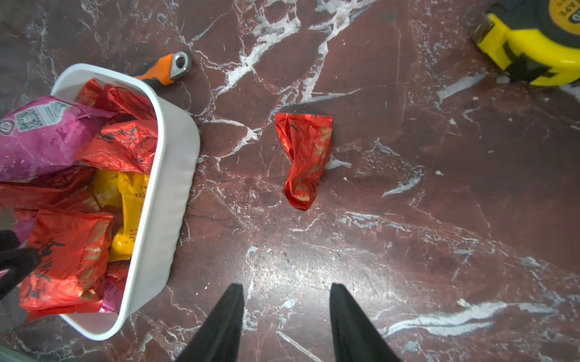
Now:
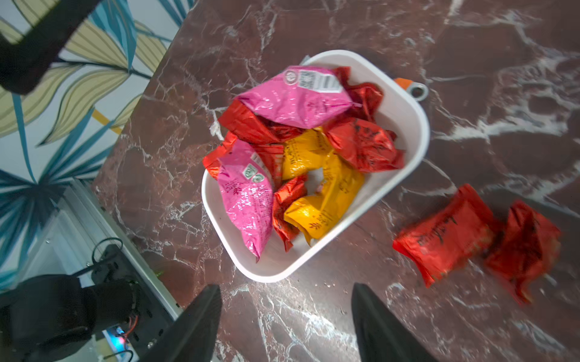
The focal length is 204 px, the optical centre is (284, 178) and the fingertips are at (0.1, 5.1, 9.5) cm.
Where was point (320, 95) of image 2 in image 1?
[56, 126]
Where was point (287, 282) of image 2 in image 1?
[176, 307]
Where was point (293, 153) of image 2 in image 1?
[99, 189]
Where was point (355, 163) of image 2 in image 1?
[135, 168]
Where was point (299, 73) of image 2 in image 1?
[15, 118]
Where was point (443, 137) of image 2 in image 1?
[223, 90]
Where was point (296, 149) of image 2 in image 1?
[100, 184]
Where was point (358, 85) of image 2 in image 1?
[104, 91]
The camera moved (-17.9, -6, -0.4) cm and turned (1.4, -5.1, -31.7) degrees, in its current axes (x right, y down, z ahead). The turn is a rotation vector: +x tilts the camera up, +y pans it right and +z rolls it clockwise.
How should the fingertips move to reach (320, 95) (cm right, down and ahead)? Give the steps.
In image 1: (56, 126)
Lens distortion: small
Corrected for the turn = (56, 126) rotated by (-1.4, 5.1, 31.7) degrees = (147, 38)
Disparity in x = 147 - 320 = -173 px
Pixels from centre = 147 - 284 = -137 px
Depth = (focal length × move right - pixels from centre × move ahead) / disparity = (204 × (-17.9) - (-137) × (-0.4)) / (-173) = (-3651.6 - 54.8) / (-173) = -3706.4 / (-173) = 21.4 cm
Right of the camera ≈ 3.8 cm
Down from the camera ≈ -8.1 cm
Offset = (right, down, depth) - fingertips = (3.8, -8.1, 21.4) - (0.1, 5.1, 9.5) = (3.7, -13.2, 11.9) cm
Between the fingers? no
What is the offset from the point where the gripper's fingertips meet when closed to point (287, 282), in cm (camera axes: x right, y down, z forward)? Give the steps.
In image 1: (176, 307)
Lens distortion: small
Corrected for the turn = (176, 307) rotated by (-1.4, 5.1, 31.7) degrees = (147, 238)
Disparity in x = 147 - 287 = -140 px
Pixels from centre = 147 - 284 = -137 px
Depth = (focal length × move right - pixels from centre × move ahead) / disparity = (204 × (-17.9) - (-137) × (-0.4)) / (-140) = (-3651.6 - 54.8) / (-140) = -3706.4 / (-140) = 26.5 cm
Right of the camera ≈ 0.4 cm
Down from the camera ≈ 12.6 cm
Offset = (right, down, depth) - fingertips = (0.4, 12.6, 26.5) - (0.1, 5.1, 9.5) = (0.3, 7.5, 17.0) cm
Between the fingers? no
